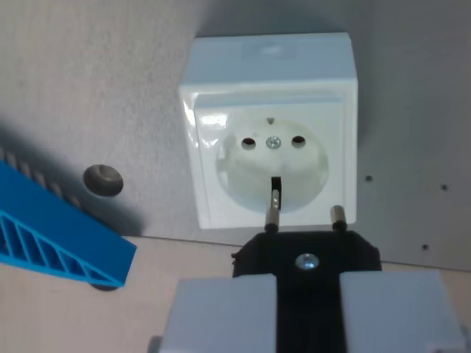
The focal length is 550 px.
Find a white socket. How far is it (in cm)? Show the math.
Location: (269, 101)
Opposite edges: (185, 133), (356, 128)
Size in the image = sqrt((356 - 185)^2 + (133 - 128)^2) = 171 px
True size: about 6.0 cm
Depth = focal length * true size / size in the image = 550 * 6.0 / 171 = 19.3 cm
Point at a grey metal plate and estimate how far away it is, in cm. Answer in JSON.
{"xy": [462, 10], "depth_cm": 22.0}
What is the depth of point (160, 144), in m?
0.253
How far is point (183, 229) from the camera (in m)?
0.277
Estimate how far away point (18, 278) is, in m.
0.294
